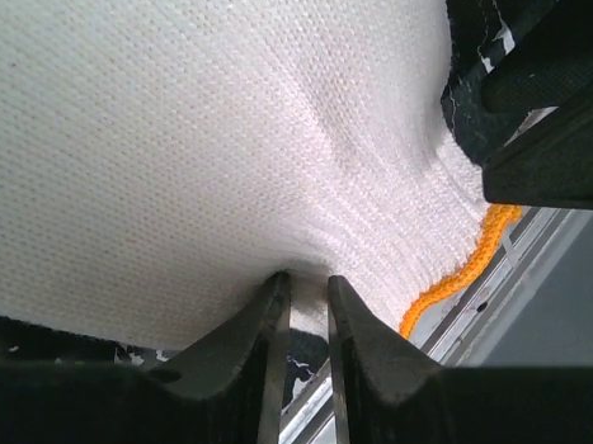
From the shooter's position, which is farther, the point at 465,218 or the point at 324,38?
the point at 465,218

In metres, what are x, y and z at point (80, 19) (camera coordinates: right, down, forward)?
(-0.040, -0.037, 0.092)

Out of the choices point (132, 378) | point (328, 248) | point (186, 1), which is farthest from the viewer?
point (328, 248)

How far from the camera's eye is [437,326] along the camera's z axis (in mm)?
224

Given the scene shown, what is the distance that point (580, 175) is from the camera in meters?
0.120

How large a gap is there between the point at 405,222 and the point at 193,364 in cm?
10.4

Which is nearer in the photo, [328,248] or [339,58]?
[339,58]

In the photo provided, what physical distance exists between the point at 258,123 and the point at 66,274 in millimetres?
54

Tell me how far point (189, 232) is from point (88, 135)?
3.1cm

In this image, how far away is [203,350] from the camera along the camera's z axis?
0.088 meters

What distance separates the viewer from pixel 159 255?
115 millimetres

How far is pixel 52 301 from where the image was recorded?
105 mm

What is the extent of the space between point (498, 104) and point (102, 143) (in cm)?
12.4

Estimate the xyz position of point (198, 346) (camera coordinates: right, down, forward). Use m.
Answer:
(-0.018, 0.023, 0.091)

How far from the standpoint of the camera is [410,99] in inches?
5.70

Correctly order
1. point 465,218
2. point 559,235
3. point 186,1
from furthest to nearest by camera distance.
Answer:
point 559,235
point 465,218
point 186,1

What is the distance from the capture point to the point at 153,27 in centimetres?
9.9

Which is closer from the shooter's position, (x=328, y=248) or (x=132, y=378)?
(x=132, y=378)

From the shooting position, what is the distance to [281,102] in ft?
0.393

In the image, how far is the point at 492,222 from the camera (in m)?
0.194

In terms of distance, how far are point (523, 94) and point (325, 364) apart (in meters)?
0.118

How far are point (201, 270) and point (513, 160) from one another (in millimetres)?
83

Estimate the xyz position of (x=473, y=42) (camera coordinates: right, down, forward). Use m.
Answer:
(0.063, -0.064, 0.174)
